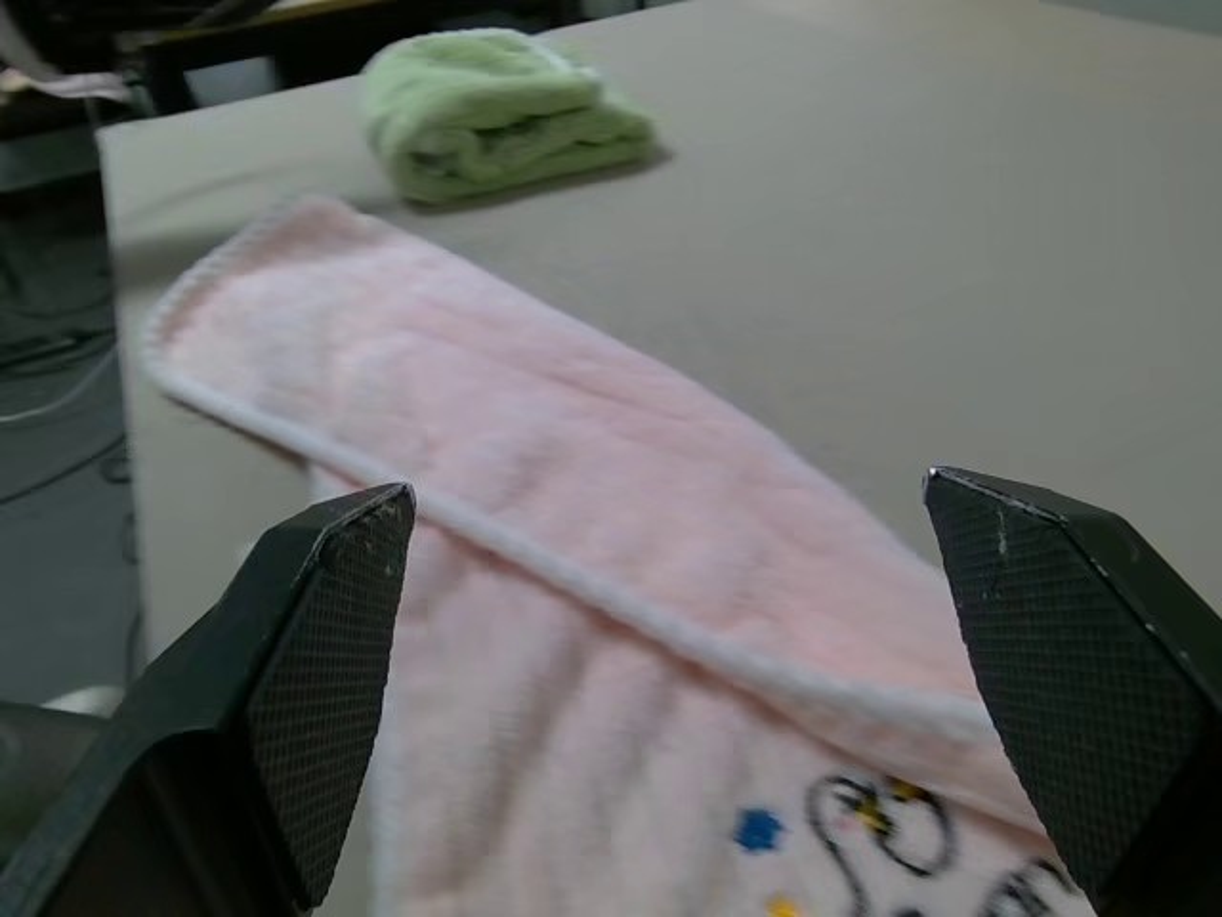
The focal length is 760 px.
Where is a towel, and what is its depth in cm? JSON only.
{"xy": [482, 109], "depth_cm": 42.4}
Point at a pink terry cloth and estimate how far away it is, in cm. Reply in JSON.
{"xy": [680, 692], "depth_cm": 19.6}
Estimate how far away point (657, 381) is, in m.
0.295
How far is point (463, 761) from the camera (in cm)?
18.5
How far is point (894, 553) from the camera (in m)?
0.224
